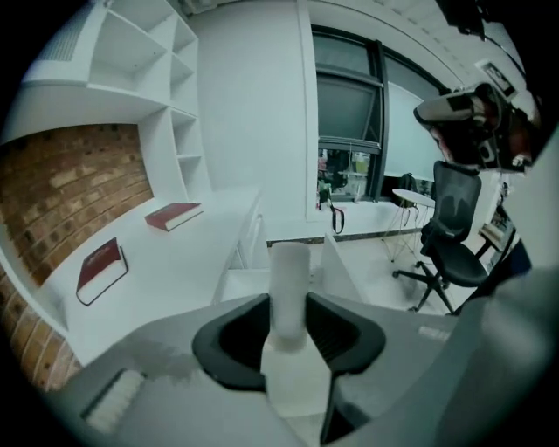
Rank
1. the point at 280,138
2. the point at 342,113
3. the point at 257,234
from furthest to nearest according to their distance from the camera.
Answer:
the point at 342,113
the point at 280,138
the point at 257,234

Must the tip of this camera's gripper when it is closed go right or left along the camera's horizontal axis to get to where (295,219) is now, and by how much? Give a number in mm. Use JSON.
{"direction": "right", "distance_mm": 114}

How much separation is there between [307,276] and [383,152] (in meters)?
1.90

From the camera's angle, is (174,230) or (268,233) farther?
(268,233)

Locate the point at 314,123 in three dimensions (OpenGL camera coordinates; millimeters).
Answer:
(249, 847, -911)

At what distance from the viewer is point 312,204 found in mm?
1268

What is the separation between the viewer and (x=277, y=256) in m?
0.10

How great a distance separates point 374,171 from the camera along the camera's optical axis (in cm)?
148.1

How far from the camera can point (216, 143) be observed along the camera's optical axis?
0.91 meters

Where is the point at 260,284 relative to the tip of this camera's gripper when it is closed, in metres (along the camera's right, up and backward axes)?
(-0.073, -0.111, -0.241)

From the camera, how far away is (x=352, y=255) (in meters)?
1.34

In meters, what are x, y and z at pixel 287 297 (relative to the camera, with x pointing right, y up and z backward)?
(0.003, -0.056, -0.096)

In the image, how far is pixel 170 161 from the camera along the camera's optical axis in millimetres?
478

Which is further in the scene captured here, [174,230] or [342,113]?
[342,113]

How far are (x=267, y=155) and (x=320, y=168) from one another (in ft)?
2.35

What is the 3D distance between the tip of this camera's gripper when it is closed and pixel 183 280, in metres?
0.22

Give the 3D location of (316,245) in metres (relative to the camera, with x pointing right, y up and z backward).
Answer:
(0.373, -0.225, -1.459)

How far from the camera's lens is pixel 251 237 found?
0.50 meters

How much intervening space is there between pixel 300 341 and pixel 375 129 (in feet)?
6.60

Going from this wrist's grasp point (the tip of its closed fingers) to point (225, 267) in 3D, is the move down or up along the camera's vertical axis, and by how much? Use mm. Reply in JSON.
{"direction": "down", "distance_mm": 29}

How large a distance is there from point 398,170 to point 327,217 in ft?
4.46

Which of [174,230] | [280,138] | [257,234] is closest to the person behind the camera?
[174,230]

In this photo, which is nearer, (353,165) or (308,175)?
(308,175)

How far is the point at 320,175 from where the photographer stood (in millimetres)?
1492

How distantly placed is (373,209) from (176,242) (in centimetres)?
182.5

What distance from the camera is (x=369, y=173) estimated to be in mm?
1533

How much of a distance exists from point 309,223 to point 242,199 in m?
0.92
